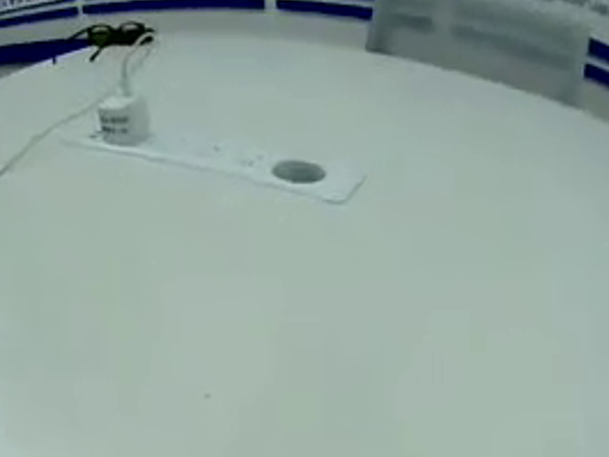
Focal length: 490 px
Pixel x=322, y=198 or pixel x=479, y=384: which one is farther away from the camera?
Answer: pixel x=322, y=198
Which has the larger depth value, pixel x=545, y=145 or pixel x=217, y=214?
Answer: pixel x=545, y=145
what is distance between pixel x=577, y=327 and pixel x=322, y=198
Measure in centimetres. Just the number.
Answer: 19.0
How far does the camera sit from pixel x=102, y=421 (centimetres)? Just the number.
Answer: 16.9
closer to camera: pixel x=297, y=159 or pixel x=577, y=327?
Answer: pixel x=577, y=327
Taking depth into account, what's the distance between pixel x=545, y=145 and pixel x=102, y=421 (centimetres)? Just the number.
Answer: 54.9
